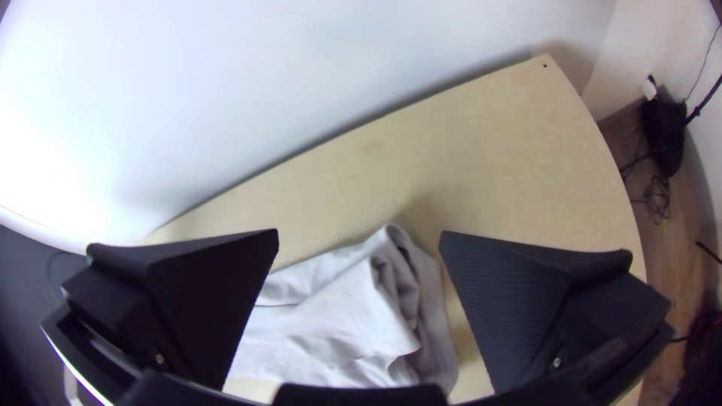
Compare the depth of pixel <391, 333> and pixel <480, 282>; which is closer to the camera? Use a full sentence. Between pixel <391, 333> and pixel <480, 282>, the one closer to the camera is pixel <480, 282>.
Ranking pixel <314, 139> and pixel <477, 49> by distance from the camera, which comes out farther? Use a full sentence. Checking pixel <314, 139> against pixel <477, 49>, the farther from the camera turns out to be pixel <314, 139>.
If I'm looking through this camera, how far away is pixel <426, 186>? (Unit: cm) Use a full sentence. By my estimate, pixel <426, 186> is 31.0 cm from the camera.
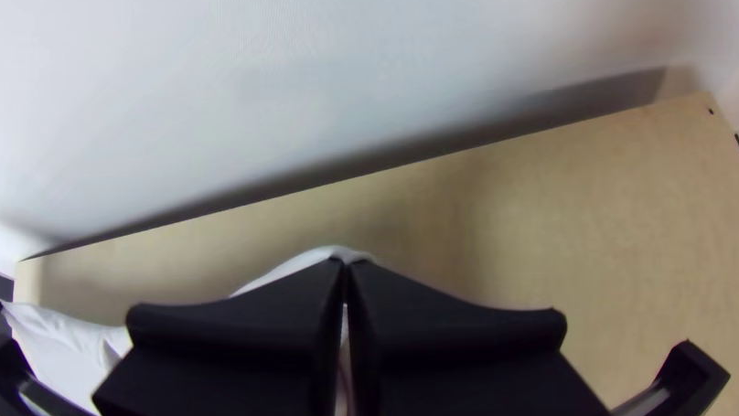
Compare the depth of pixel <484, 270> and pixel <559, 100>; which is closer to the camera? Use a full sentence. Between pixel <484, 270> and pixel <559, 100>, the one closer to the camera is pixel <484, 270>.
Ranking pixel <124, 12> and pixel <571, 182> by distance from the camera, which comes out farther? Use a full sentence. Checking pixel <124, 12> against pixel <571, 182>, the farther from the camera turns out to be pixel <571, 182>.
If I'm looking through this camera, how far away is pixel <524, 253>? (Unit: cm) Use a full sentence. By my estimate, pixel <524, 253> is 15.0 cm from the camera.
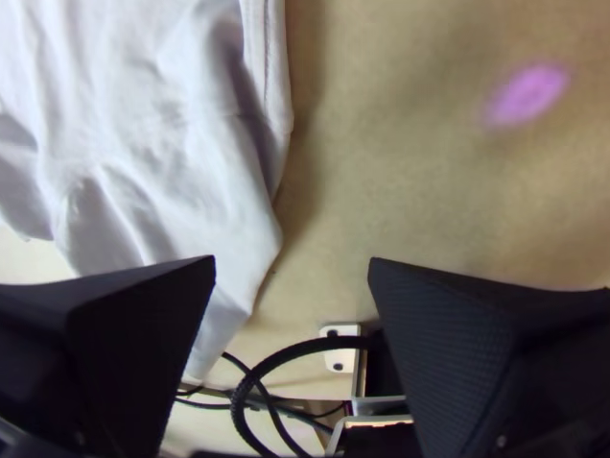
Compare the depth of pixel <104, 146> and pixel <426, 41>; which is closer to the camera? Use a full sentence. Between pixel <104, 146> and pixel <426, 41>, the one closer to the camera is pixel <426, 41>.
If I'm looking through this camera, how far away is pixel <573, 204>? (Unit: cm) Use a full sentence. By my estimate, pixel <573, 204> is 13.5 cm from the camera.
